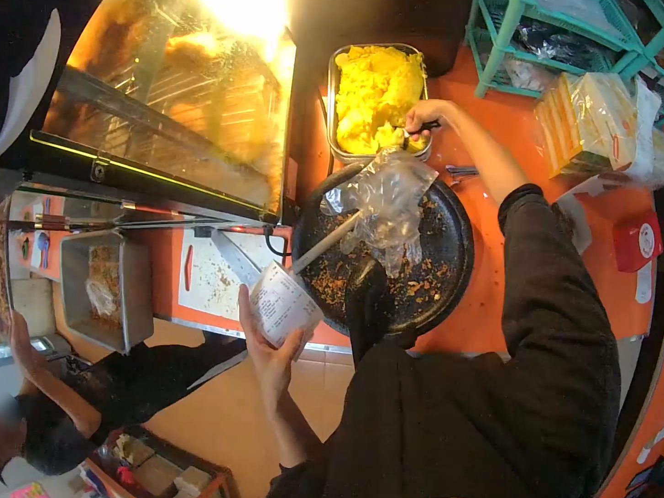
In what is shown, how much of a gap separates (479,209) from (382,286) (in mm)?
263

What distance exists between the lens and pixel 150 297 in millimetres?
686

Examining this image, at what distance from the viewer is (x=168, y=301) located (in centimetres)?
68.5

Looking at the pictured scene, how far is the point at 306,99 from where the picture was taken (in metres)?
0.606

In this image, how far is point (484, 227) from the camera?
0.526 m

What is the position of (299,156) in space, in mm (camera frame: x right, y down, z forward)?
(-73, -212, 619)

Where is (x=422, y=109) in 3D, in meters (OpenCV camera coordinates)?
(0.165, -0.254, 0.448)

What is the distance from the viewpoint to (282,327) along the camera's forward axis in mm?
342

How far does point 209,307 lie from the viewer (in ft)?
2.130

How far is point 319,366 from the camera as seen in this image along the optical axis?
55.41 inches

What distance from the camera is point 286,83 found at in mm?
485

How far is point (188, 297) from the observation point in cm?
66.7

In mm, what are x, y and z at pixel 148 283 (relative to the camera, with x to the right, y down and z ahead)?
(-536, 99, 689)

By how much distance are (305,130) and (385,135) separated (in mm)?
202
